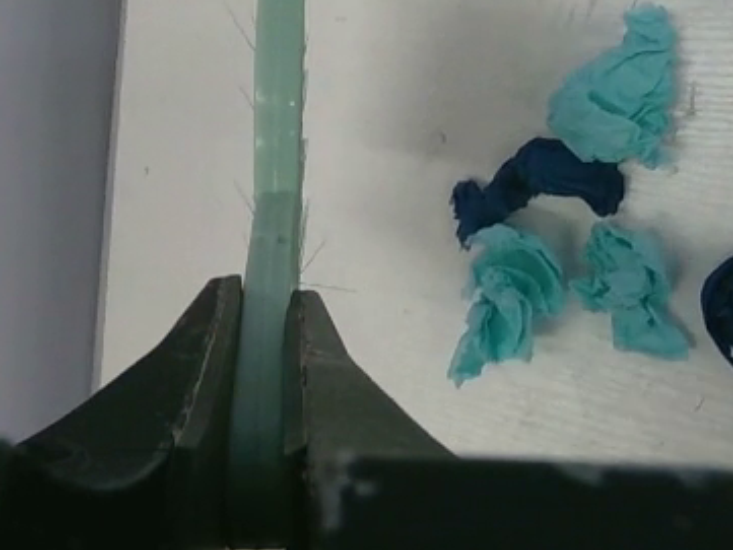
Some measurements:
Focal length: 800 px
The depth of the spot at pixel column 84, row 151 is 0.474 m.
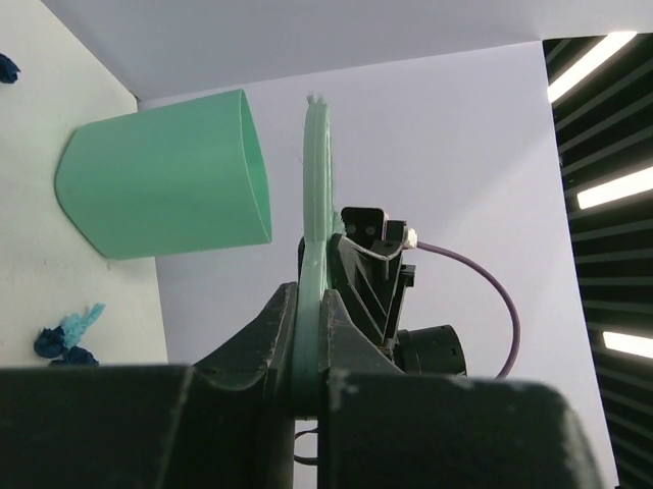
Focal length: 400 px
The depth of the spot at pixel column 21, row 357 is 0.423 m.
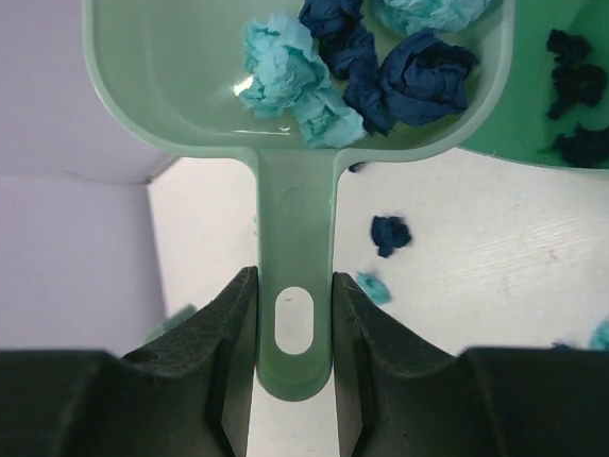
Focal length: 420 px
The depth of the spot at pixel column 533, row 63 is 0.386 m.
